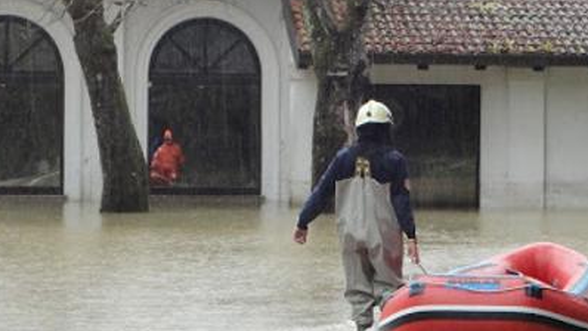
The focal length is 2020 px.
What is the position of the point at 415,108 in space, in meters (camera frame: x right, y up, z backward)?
(2.14, 1.00, -35.41)

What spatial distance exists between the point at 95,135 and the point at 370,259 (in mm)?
21556

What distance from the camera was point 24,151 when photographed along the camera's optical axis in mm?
35878

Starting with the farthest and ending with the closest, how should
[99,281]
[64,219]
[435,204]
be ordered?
[435,204], [64,219], [99,281]

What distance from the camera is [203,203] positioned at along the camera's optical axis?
3519cm

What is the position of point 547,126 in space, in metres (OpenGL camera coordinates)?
(4.48, 0.69, -35.54)

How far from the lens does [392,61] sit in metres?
34.1

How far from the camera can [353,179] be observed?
14.2 metres

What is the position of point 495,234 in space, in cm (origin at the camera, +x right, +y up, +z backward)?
(278, -95, -2774)

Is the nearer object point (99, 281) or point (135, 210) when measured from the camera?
point (99, 281)

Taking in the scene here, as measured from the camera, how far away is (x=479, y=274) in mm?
13601

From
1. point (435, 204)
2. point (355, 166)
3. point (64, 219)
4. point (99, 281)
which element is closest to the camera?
point (355, 166)

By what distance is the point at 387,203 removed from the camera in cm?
1424

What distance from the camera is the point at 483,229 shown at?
28.8 metres

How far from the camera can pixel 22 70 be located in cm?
3569

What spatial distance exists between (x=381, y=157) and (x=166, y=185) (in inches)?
857

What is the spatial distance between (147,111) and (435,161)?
514 cm

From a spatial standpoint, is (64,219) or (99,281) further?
(64,219)

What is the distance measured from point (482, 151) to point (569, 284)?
845 inches

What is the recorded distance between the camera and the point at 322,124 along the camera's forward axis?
102ft

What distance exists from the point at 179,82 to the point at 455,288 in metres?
23.0

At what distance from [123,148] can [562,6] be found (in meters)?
9.14

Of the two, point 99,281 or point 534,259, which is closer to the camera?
point 534,259
